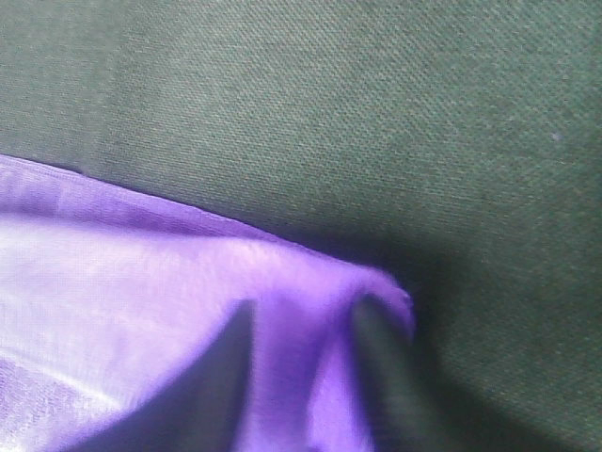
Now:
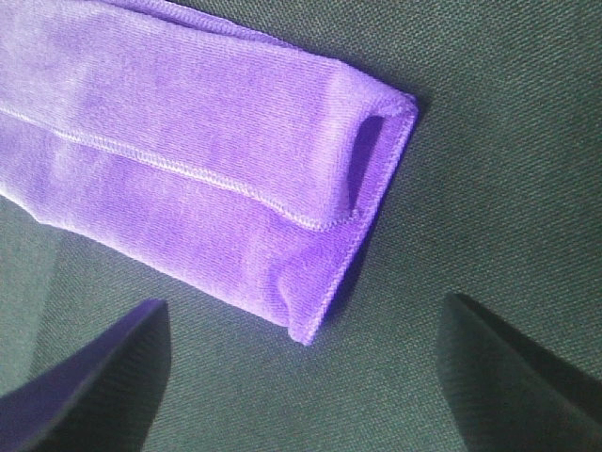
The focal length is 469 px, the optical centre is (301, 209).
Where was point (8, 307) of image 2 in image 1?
out of view
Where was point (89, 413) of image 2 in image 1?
on the gripper
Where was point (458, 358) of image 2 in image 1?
on the gripper
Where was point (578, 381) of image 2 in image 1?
on the gripper
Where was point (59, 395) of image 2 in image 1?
on the gripper
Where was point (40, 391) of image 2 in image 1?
on the gripper
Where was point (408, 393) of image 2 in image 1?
out of view
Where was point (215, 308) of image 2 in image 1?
out of view
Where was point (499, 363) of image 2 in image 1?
on the gripper
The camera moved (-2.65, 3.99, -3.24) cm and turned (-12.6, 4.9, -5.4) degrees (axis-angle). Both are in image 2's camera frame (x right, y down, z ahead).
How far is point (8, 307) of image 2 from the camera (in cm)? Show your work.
Match in image 1: out of view, so can't triangulate
Depth by eye ≈ 26.7 cm
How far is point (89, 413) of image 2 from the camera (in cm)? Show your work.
Match in image 1: it moves with the camera, so can't triangulate
Depth by eye ≈ 7.8 cm
